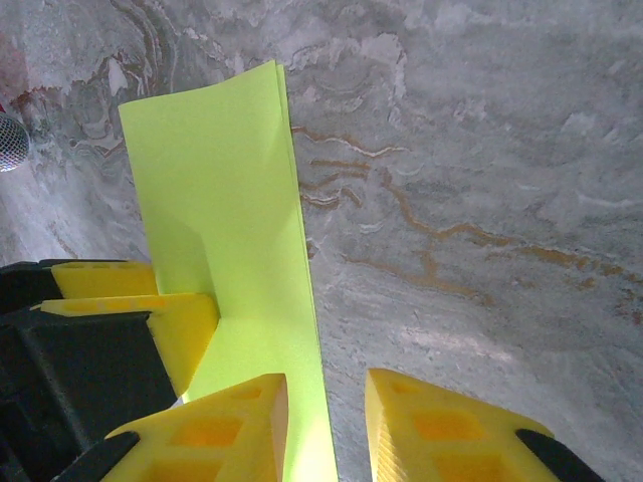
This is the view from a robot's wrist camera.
<question>distance from camera to the spot at 505,180? Answer in inches. A rough figure will do.</question>
<answer>4 inches</answer>
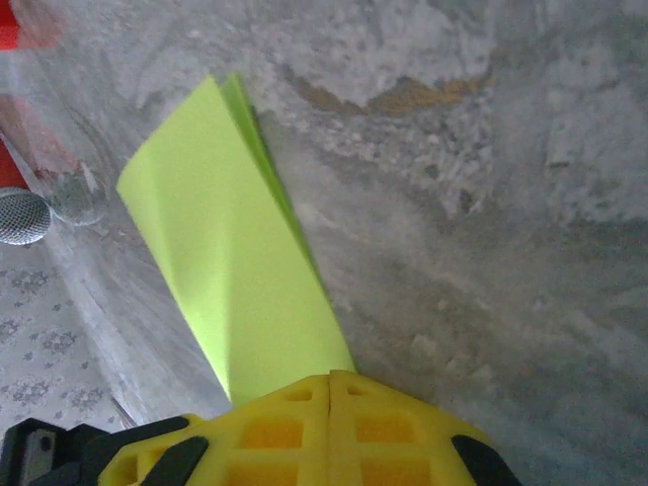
<question>distance from camera to the spot at 537,204? Answer in inches. A rough figure will do.</question>
<answer>2 inches</answer>
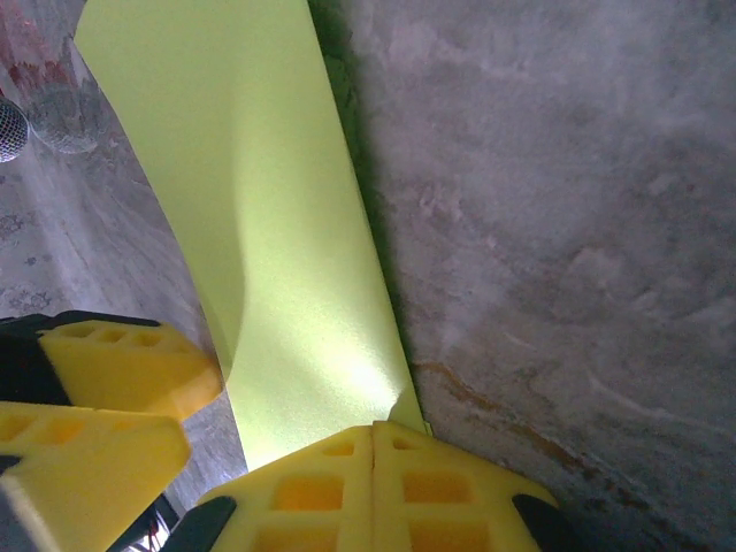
<question>distance from camera to the spot at 97,462? Answer in inches. A rough figure will do.</question>
<answer>4 inches</answer>
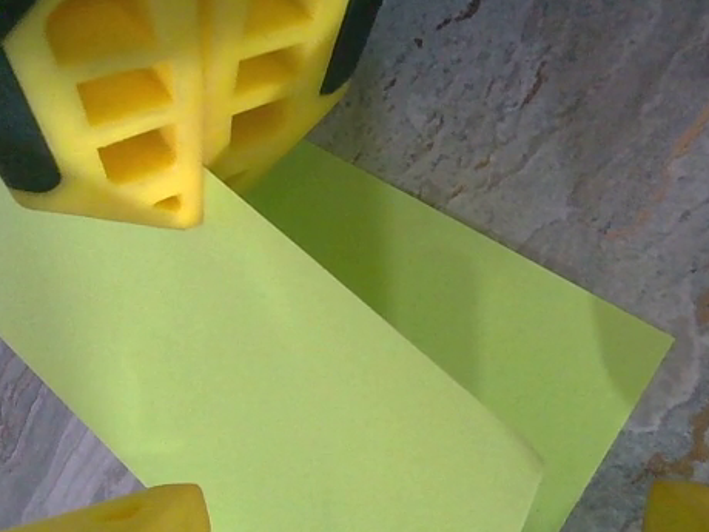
<question>distance from camera to the spot at 252,37? Answer in inches. A rough figure will do.</question>
<answer>3 inches</answer>
